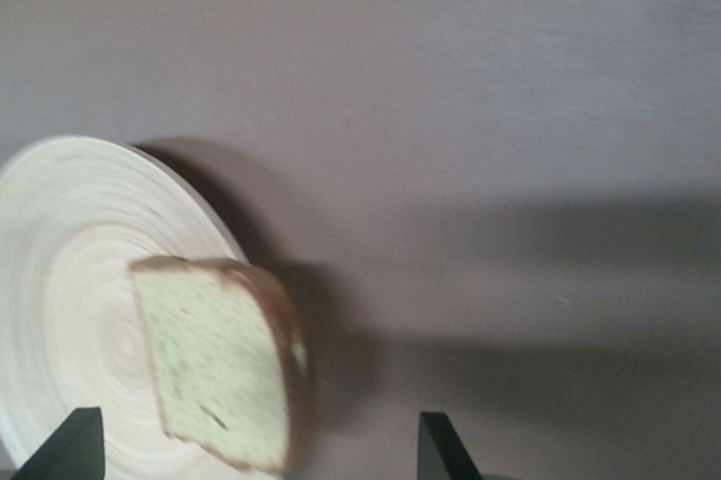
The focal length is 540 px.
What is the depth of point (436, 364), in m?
0.28
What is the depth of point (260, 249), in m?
0.32
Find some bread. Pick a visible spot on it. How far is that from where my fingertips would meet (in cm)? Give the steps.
Where the fingertips would meet: at (265, 425), depth ≈ 16.4 cm
Bread: at (222, 324), depth ≈ 27.3 cm
Forward = object depth − fingertip depth = 27.3 − 16.4 = 10.9 cm
Right of the fingertips ≈ -2.9 cm
Down from the fingertips ≈ -1.2 cm
Total distance = √(forward² + right² + down²) = √(10.9² + (-2.9)² + (-1.2)²) = 11.3 cm
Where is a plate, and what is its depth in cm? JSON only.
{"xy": [80, 206], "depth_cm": 36.8}
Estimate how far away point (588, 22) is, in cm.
22.2
